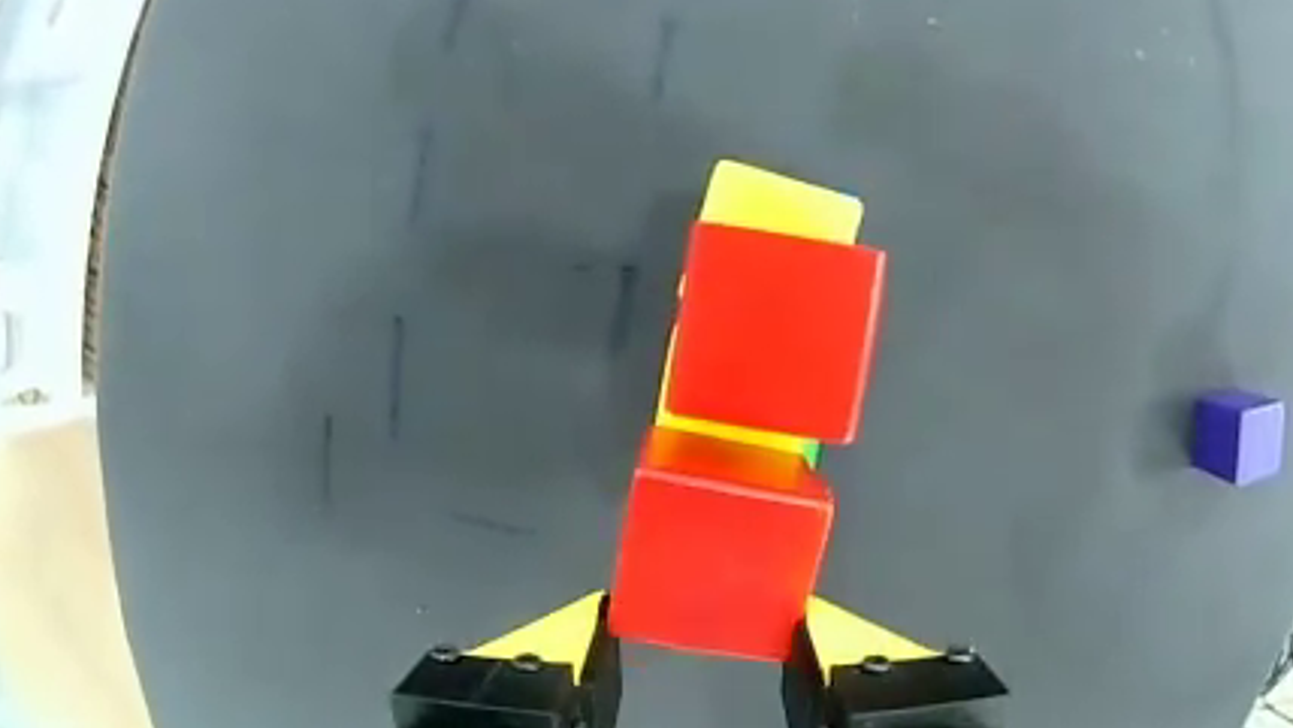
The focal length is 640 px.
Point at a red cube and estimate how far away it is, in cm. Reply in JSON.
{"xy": [726, 521], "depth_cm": 9.2}
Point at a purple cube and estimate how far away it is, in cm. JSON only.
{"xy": [1237, 424], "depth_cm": 17.7}
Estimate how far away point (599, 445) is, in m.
0.22
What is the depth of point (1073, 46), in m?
0.19
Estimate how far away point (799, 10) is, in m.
0.20
